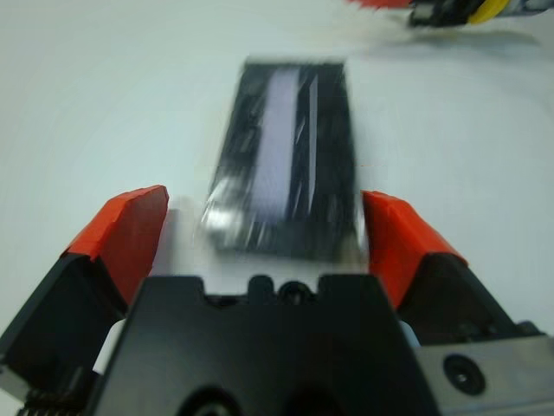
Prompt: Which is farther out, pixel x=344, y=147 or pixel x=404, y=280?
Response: pixel x=344, y=147

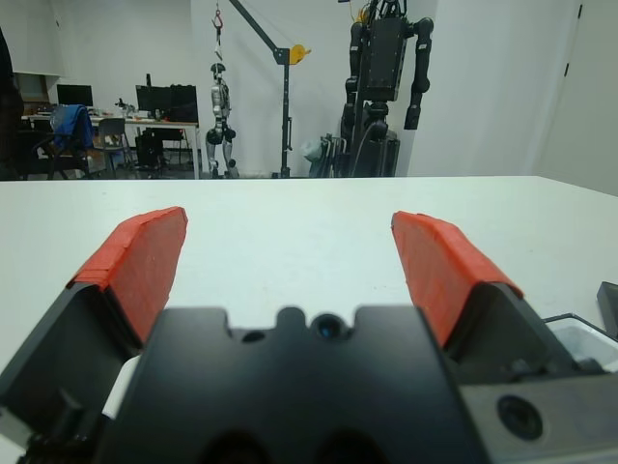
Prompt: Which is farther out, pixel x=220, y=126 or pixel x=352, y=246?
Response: pixel x=220, y=126

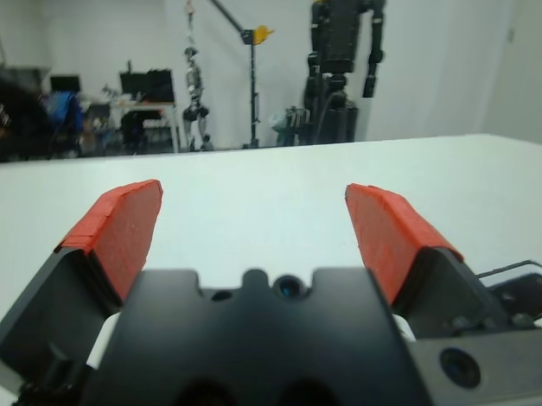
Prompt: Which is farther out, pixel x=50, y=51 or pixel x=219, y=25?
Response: pixel x=50, y=51

